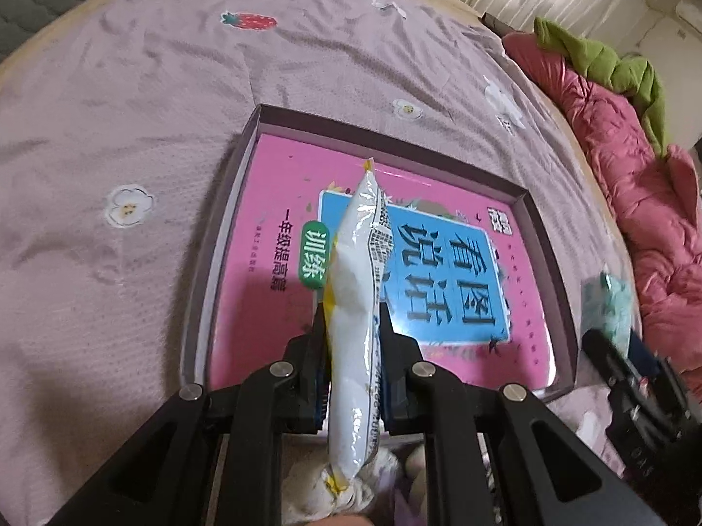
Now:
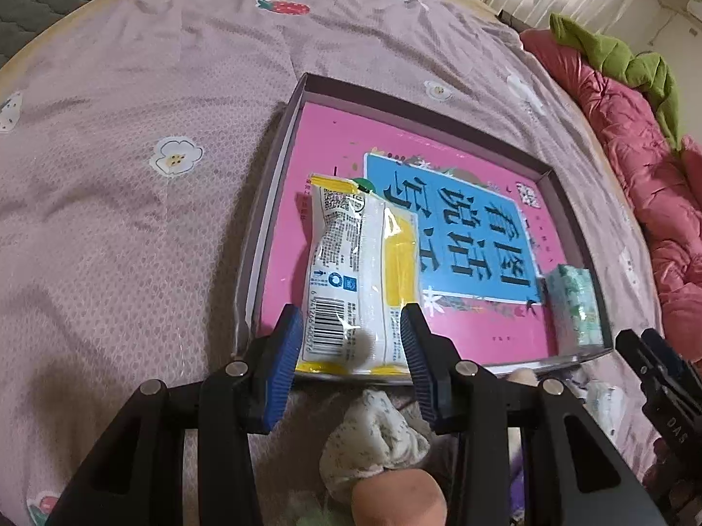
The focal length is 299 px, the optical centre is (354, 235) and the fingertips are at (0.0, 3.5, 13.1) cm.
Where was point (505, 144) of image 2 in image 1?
[476, 169]
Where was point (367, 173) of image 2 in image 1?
[322, 214]
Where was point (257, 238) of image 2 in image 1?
[204, 293]
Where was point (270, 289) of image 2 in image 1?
[219, 347]
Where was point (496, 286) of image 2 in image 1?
[457, 329]
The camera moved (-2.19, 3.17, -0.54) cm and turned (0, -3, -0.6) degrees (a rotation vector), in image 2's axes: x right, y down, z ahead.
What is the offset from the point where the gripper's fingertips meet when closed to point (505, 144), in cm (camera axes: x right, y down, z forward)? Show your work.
Same point in image 1: (476, 169)
Lens distortion: too large to triangulate
Depth by eye ≈ 28.3 cm
Right of the camera ≈ 16.5 cm
Down from the camera ≈ -9.9 cm
From the fingertips = (right, down, depth) - fingertips = (16.5, -9.9, 28.3) - (0.0, 3.5, 13.1) = (16.5, -13.4, 15.2) cm
Between the fingers? no
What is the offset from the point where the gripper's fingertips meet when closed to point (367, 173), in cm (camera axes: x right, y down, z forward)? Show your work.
Same point in image 1: (322, 214)
Lens distortion: small
With the camera's turn undone = (322, 214) rotated by (0, 3, 0.6) degrees = (338, 214)
Disparity in y = 214 - 173 = 41 px
Pixels from centre = 214 - 235 = -21 px
Depth = (focal length * move down - pixels from centre * move ahead) / disparity = (299 * 3.17 - (-21) * (-0.54)) / 41 = (947.83 - 11.34) / 41 = 936.49 / 41 = 22.8 cm
Right of the camera ≈ 1.1 cm
Down from the camera ≈ -4.9 cm
From the fingertips = (right, down, depth) - fingertips = (1.1, -4.9, 22.8) - (0.0, 3.5, 13.1) = (1.1, -8.4, 9.7) cm
Between the fingers? no
